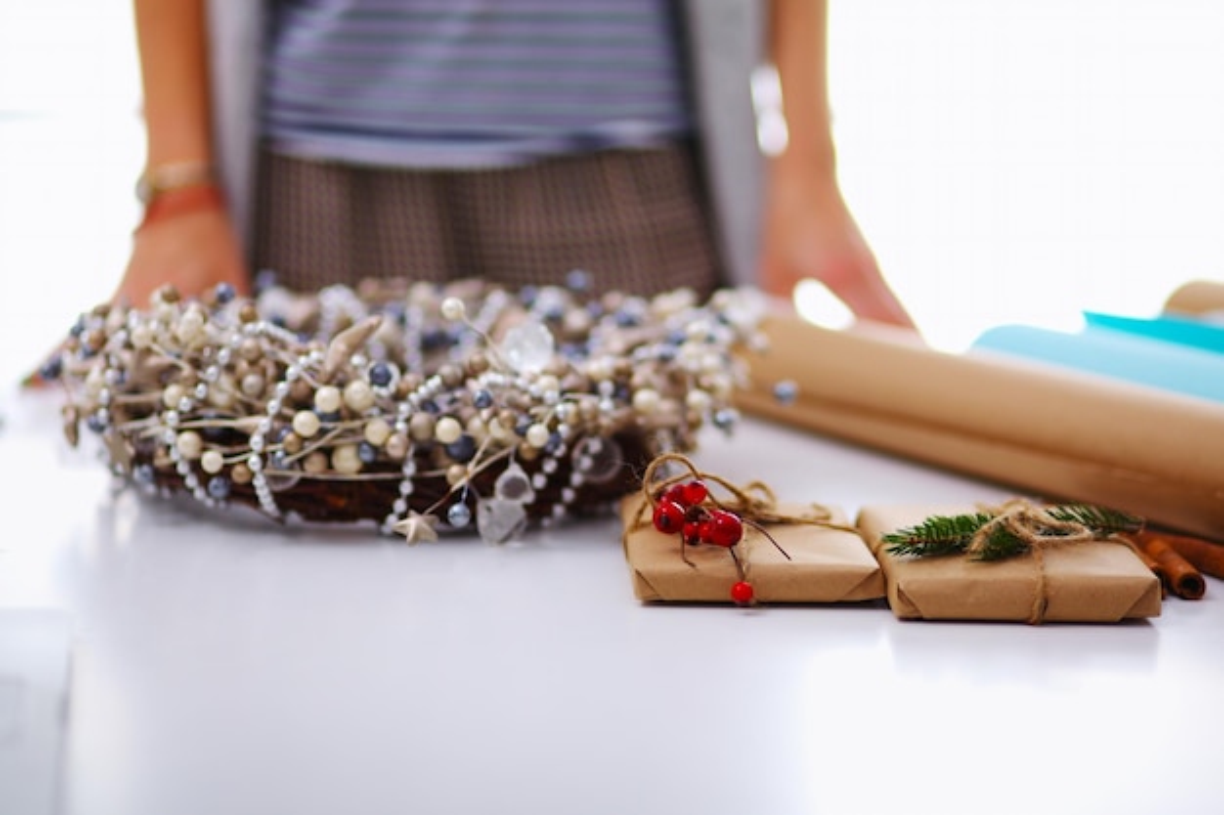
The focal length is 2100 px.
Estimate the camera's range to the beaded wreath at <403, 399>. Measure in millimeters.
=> 978 millimeters
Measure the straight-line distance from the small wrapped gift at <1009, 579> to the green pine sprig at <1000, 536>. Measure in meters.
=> 0.023 meters
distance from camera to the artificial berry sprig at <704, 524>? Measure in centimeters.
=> 91.3 centimeters
